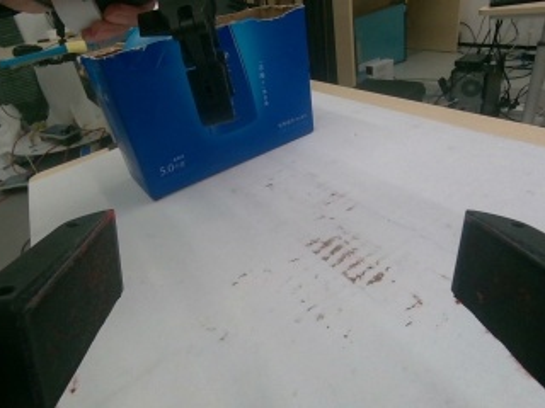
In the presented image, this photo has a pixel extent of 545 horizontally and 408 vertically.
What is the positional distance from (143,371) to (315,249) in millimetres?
165

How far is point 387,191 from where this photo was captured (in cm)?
38.2

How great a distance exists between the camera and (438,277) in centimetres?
27.3

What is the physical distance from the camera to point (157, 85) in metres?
0.393

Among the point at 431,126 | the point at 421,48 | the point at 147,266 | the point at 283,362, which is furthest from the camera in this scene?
the point at 421,48

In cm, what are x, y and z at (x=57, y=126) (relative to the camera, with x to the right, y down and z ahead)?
(-188.0, -67.6, 311.3)

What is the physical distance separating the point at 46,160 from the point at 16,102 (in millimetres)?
783

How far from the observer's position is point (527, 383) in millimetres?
197

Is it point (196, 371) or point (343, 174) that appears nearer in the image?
point (196, 371)

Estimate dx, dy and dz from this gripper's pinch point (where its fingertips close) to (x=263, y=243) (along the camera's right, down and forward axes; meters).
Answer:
(-0.012, 0.031, 0.230)

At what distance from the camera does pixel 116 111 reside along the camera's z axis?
385mm

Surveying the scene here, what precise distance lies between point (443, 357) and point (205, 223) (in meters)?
0.251

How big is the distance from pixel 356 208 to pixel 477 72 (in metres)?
1.500

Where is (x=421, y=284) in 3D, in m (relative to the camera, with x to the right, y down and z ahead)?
(0.106, 0.058, 0.271)

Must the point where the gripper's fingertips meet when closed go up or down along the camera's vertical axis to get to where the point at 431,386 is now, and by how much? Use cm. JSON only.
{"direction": "down", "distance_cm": 9.2}

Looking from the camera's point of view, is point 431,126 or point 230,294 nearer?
point 230,294

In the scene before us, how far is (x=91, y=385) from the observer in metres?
0.243

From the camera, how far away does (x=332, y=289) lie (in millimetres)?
283

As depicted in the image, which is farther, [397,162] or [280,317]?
[397,162]

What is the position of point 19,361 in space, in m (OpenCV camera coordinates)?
(-0.039, 0.024, 0.055)

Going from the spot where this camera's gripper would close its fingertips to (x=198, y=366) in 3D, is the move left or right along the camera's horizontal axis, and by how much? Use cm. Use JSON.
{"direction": "left", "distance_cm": 5.2}

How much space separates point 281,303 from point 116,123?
0.284 metres

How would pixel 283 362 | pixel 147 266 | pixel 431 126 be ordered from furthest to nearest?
pixel 431 126
pixel 147 266
pixel 283 362

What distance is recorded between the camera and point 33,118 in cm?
350.1

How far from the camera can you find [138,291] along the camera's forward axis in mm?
321

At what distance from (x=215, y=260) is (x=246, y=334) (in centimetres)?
9.1

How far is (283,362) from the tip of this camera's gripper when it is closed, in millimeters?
154
